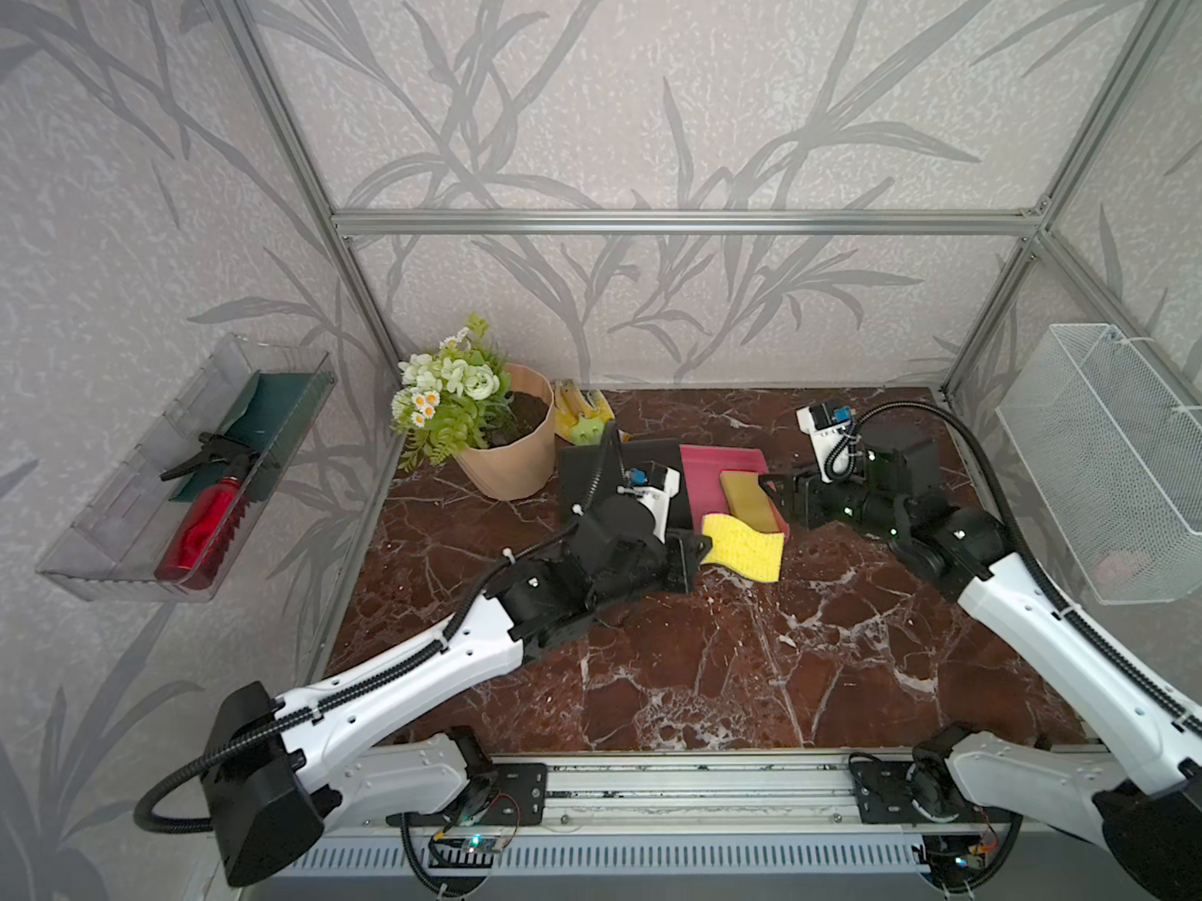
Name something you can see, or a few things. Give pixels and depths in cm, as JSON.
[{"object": "green white artificial flowers", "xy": [447, 397], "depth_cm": 81.3}, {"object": "dark green trowel", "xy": [275, 404], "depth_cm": 76.0}, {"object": "white wire mesh basket", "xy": [1162, 520], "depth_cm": 61.9}]
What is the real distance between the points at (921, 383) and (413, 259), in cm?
107.1
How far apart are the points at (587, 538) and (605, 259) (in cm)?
65.6
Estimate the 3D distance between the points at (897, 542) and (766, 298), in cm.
66.9
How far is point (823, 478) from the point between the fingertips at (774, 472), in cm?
10.5
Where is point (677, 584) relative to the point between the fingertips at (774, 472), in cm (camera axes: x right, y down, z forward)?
-13.2, 11.6, -12.4
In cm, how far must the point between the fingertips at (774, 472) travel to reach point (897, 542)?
22.1
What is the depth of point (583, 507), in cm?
54.0
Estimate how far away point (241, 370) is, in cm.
78.8
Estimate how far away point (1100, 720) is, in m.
0.439
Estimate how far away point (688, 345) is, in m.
1.191
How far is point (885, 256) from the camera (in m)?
1.041
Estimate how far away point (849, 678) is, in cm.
84.9
